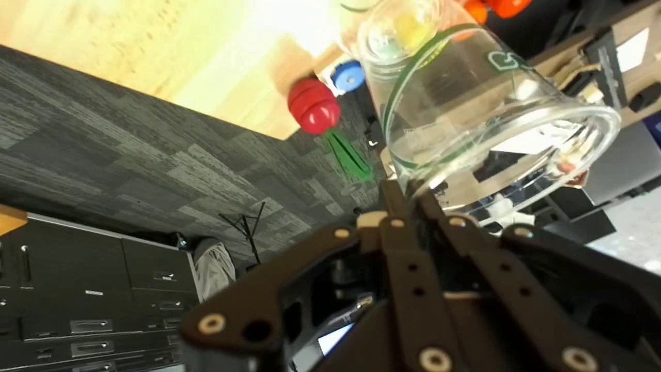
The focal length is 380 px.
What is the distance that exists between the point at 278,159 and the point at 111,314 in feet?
3.297

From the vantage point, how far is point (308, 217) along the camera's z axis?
2.789 metres

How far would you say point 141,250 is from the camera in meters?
1.932

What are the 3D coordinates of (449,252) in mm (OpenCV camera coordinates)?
(35, 19, 113)

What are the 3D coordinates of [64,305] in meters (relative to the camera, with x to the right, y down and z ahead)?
(-1.028, 0.455, 1.464)

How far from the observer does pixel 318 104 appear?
1.284 ft

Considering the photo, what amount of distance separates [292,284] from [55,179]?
1.737 meters

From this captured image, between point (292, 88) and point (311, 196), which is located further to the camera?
point (311, 196)

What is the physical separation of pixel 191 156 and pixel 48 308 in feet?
2.534

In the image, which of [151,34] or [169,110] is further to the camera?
[169,110]

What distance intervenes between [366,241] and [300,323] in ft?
0.108

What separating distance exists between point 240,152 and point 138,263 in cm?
76.4

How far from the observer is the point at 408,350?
0.069 meters

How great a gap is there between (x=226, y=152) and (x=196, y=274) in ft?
2.964

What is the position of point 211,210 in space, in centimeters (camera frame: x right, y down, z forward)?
(-67.2, 12.9, 213.4)

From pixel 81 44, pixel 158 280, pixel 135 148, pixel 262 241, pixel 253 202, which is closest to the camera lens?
pixel 81 44

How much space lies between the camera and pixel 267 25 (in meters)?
0.316

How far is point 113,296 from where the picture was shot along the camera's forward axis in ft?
5.474

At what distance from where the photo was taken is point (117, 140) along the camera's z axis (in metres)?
1.420

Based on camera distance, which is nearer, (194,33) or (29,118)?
(194,33)

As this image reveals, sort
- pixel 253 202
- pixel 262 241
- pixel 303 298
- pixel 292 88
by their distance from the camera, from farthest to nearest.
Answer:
1. pixel 262 241
2. pixel 253 202
3. pixel 292 88
4. pixel 303 298

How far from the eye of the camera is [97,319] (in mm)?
1550

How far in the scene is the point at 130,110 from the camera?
1.327m
